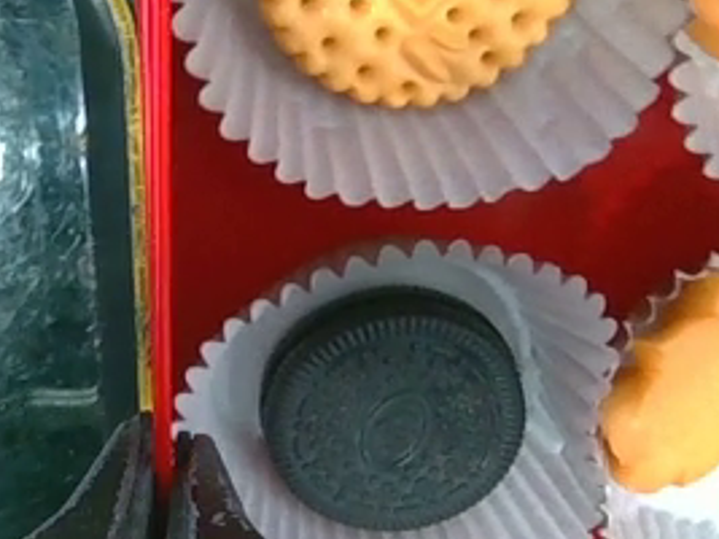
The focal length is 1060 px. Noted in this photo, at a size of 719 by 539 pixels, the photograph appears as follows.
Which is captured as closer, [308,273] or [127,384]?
[308,273]

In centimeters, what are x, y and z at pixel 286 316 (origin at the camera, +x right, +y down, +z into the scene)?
(-1.1, 0.7, 16.3)

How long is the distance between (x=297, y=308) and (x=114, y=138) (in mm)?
39

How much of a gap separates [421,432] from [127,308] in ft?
0.177

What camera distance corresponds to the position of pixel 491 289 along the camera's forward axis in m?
0.168

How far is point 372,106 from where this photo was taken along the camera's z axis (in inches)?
6.07

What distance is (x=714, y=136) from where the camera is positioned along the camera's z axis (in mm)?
165

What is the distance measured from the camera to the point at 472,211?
16.9 centimetres

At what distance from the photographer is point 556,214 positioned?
0.172m

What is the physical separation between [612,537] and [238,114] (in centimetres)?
10.1

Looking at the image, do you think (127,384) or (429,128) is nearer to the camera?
(429,128)

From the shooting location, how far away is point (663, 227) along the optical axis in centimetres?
17.6

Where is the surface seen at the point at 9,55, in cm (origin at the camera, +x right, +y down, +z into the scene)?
(-5.4, -3.3, 15.9)

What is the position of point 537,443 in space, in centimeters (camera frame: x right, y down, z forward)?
(2.9, 2.9, 18.0)

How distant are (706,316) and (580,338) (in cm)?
1.9

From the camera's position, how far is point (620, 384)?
17.7 centimetres

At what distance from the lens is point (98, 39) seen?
0.520 ft

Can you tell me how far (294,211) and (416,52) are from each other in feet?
0.102

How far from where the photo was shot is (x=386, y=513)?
0.172 metres
